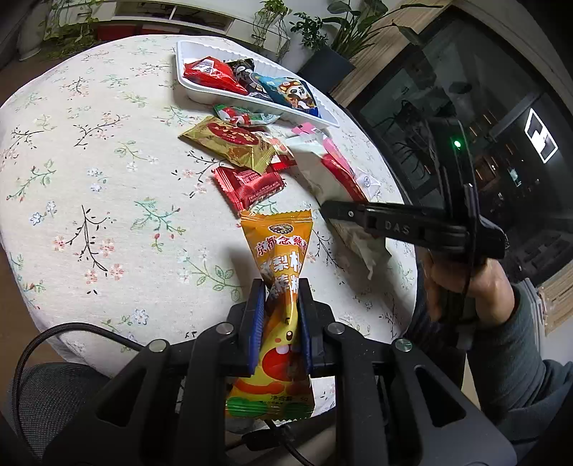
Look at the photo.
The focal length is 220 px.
How much distance separates the camera from the surface at (335, 361)? -> 6.6 cm
Give me the range from the camera to the surface at (379, 77). -> 215.9 cm
How much distance separates the camera from the surface at (158, 80)? -> 23.2 cm
Please tell me whether the surface at (366, 113) or the surface at (322, 398) is farther from the camera. -> the surface at (366, 113)
Length of the straight line joining the surface at (335, 361) and the surface at (202, 306)? -> 10.8 cm
Straight-line distance, the surface at (366, 113) to the surface at (322, 398)? -> 327.4 cm
What's the depth to the surface at (202, 306)? -> 14.4 cm
